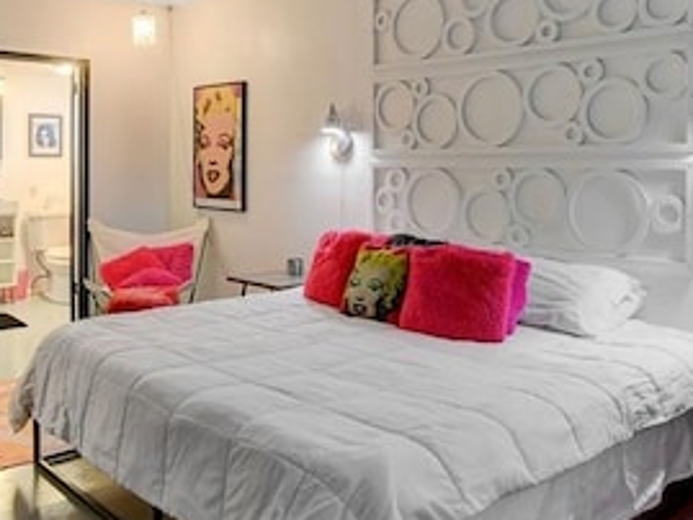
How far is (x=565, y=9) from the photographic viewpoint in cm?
357

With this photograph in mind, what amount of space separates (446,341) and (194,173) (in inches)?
133

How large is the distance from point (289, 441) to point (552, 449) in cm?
74

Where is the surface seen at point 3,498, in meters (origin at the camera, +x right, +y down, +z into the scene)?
(-1.35, 0.92, 2.94)

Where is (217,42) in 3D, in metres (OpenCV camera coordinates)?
(-1.00, -1.69, 5.54)

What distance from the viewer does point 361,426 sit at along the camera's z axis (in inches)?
83.2

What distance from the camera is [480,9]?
153 inches

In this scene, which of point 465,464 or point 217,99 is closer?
point 465,464

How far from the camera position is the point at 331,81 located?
473 cm

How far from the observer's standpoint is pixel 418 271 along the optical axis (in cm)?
338

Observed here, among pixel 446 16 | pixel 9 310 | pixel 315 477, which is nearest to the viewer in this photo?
pixel 315 477

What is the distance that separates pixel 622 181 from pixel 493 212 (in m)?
0.68

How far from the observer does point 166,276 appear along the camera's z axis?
5.17 m

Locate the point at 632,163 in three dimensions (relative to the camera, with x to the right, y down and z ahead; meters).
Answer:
(1.27, -0.45, 3.46)

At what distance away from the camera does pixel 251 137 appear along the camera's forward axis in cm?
535

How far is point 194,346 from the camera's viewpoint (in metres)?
2.85

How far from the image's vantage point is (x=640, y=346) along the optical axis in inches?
119

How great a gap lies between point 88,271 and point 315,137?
2250mm

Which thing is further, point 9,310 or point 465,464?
point 9,310

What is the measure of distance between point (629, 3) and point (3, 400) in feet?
12.3

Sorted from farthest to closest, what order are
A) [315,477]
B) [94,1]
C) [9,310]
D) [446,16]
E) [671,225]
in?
[9,310], [94,1], [446,16], [671,225], [315,477]

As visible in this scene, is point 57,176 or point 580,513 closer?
point 580,513

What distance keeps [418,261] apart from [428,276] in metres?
0.12
